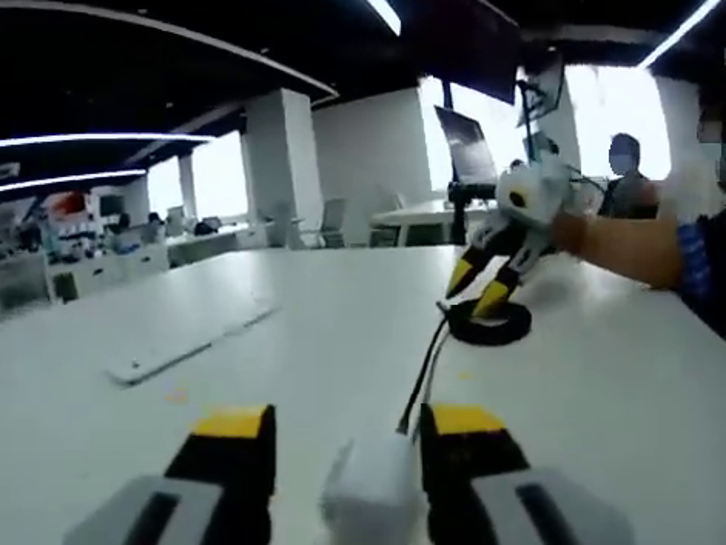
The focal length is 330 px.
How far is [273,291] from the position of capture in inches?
22.70

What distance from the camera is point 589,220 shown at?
353mm

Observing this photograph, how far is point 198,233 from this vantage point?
293.1 cm

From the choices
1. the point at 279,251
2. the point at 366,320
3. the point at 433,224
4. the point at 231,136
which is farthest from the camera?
the point at 231,136

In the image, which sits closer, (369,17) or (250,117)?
(369,17)

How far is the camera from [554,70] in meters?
1.200

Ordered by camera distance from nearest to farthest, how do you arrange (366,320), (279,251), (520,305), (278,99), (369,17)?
(520,305) → (366,320) → (279,251) → (369,17) → (278,99)

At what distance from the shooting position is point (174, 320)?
43.9 cm

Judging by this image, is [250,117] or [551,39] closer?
[551,39]

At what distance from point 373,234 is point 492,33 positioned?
203.2cm

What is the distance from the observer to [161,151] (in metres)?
5.094

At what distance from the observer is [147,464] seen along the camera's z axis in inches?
6.06

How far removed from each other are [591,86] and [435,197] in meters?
3.008

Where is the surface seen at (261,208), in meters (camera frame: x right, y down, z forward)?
(-1.503, -0.943, 4.586)

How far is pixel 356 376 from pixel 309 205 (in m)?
4.486

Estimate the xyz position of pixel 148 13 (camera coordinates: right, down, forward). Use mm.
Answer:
(-1640, -2015, 1484)

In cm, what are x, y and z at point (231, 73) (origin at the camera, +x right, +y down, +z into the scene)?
(-160.6, -248.3, 325.6)

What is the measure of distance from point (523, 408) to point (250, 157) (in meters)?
4.980

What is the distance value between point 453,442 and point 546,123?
4.894m

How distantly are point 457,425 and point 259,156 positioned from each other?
4.885 meters

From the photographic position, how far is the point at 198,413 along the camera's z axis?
0.220 m

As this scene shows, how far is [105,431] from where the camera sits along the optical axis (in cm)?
17.6

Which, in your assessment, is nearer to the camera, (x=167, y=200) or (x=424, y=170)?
(x=424, y=170)
